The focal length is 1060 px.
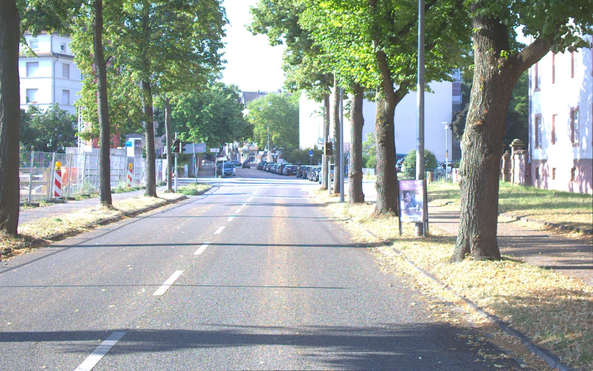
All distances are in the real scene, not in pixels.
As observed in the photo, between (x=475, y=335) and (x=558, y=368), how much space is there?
193 centimetres

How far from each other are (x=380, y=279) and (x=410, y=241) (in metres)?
6.95

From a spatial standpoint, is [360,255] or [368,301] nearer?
[368,301]

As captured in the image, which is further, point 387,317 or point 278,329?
point 387,317

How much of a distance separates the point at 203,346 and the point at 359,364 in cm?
155

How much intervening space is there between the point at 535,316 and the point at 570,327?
74 centimetres

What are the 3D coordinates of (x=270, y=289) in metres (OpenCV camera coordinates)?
(-0.32, 1.40, 13.78)

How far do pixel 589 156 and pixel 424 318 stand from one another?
44.1m

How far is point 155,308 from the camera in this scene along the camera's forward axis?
38.9ft

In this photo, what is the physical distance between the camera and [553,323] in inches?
385

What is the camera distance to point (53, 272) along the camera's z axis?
16.7 meters

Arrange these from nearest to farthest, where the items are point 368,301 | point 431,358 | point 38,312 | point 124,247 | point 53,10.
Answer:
point 431,358, point 38,312, point 368,301, point 124,247, point 53,10

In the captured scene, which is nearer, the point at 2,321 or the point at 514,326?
the point at 514,326

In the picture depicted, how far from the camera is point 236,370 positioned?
8207mm

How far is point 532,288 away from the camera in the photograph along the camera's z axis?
1273 centimetres

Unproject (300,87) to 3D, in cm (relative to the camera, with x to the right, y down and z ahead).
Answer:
(36, -572, 6470)

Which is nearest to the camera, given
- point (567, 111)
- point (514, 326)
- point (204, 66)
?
point (514, 326)

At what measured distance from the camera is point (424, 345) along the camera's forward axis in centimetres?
941

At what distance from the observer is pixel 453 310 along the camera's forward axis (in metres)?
11.7

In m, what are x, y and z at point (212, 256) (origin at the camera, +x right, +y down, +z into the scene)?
(-1.47, 1.33, 18.94)

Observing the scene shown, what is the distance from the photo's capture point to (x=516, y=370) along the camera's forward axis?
27.1ft

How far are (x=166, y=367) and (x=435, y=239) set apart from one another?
14.4m

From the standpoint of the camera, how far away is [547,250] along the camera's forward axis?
62.9 feet
